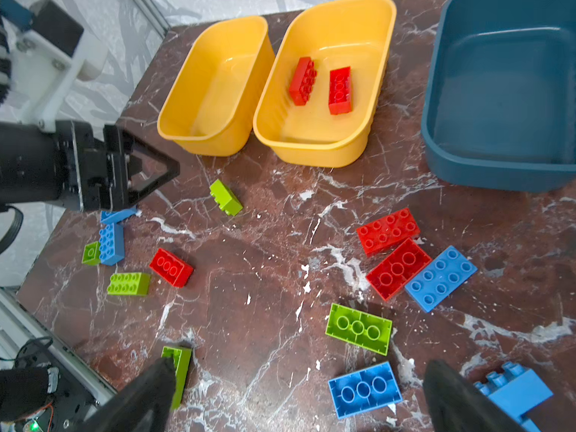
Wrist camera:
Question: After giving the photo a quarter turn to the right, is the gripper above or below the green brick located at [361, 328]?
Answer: above

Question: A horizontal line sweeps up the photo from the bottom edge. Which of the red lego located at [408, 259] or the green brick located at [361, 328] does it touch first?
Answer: the green brick

